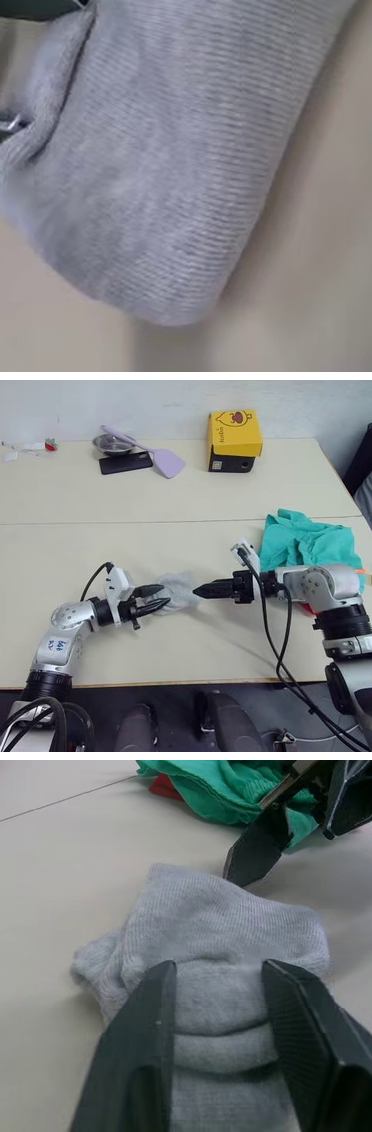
Give me the range from the camera to the socks near column 187, row 91. Answer in inches. Leave out the unit. 5.1
Checking: how far is pixel column 198, row 57 from my camera right now (inches)? Leave out the unit. 5.0
Which object lies further away from the lens, pixel column 236, row 93 or pixel column 34, row 198? pixel column 34, row 198
Which is at a greater distance from the camera, pixel column 137, row 93 or pixel column 317, row 166? pixel column 137, row 93
